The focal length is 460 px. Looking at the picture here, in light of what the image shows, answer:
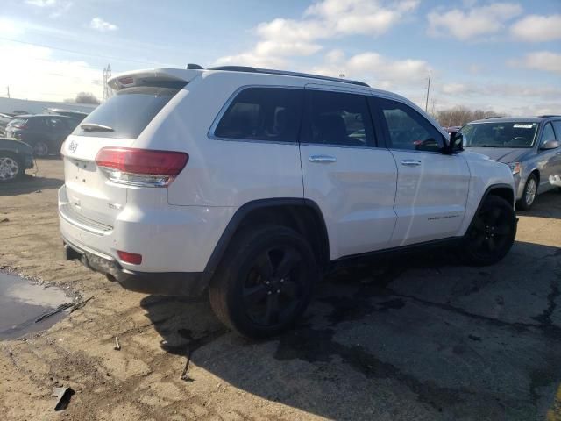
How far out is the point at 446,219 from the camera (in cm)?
472

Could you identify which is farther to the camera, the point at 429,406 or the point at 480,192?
the point at 480,192

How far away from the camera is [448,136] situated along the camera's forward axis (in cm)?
477

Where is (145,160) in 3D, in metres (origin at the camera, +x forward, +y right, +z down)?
(2.77, -0.82, -0.30)

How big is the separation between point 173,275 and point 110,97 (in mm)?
1669

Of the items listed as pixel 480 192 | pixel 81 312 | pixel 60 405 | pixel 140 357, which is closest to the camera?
pixel 60 405

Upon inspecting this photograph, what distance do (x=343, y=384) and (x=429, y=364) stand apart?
69 cm

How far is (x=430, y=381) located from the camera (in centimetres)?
295

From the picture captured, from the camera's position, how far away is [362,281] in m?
4.79

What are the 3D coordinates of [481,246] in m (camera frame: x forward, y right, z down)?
(5.42, 2.39, 0.43)

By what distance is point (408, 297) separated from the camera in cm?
440

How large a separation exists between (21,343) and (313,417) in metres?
2.18

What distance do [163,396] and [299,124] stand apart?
2.13 metres

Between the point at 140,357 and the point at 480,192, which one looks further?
the point at 480,192

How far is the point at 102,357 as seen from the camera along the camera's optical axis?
10.3 ft

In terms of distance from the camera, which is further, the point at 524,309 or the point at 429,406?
the point at 524,309

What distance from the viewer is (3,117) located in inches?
766

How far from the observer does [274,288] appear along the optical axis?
3.40 meters

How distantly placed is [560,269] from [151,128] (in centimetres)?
495

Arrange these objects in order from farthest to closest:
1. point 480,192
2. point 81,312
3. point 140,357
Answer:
1. point 480,192
2. point 81,312
3. point 140,357

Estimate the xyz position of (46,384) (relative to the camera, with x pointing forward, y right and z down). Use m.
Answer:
(2.81, -1.44, 1.07)

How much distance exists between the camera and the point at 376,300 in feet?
14.1

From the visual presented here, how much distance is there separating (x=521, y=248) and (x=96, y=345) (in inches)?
218
